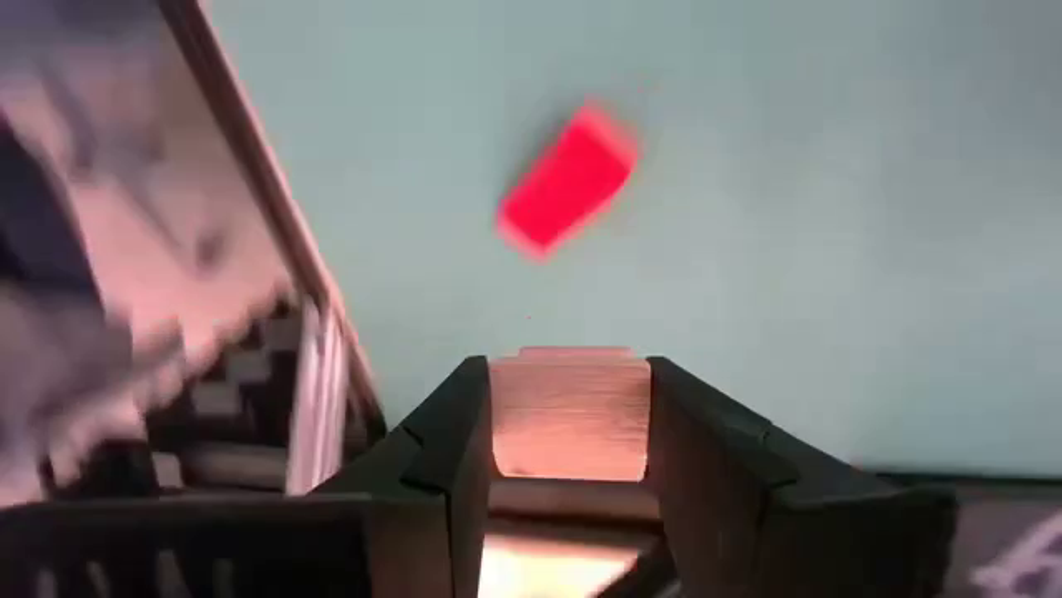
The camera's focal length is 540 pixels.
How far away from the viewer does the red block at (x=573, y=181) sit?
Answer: It's 22.0 cm away.
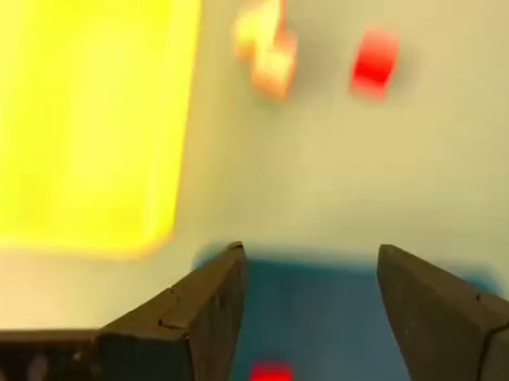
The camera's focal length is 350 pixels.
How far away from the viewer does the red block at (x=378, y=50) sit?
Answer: It's 27.3 cm away.
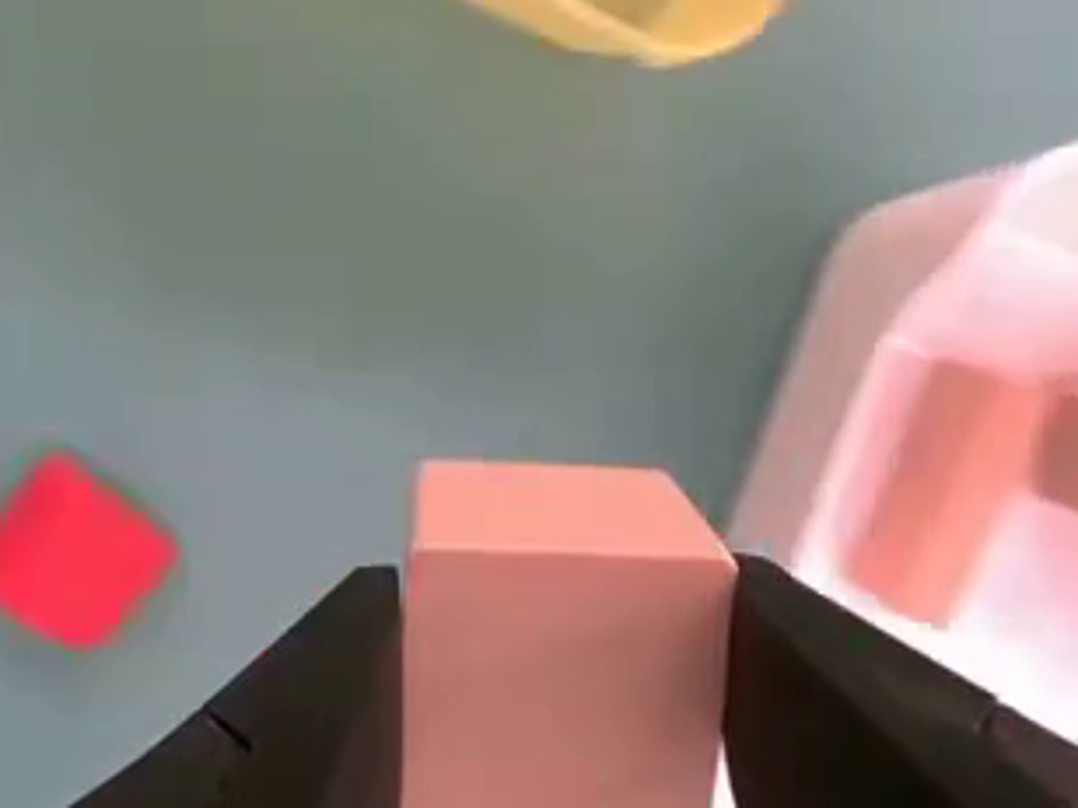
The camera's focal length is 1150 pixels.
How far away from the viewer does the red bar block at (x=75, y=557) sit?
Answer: It's 26.9 cm away.
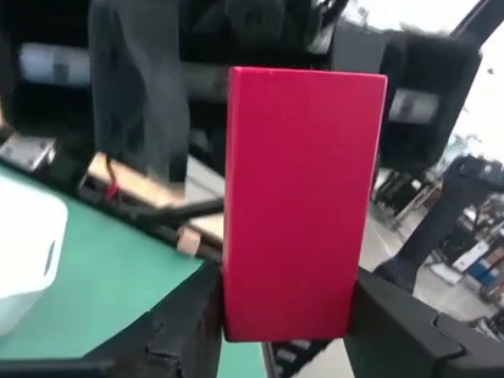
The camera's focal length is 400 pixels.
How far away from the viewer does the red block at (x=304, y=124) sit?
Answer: It's 7.8 cm away.
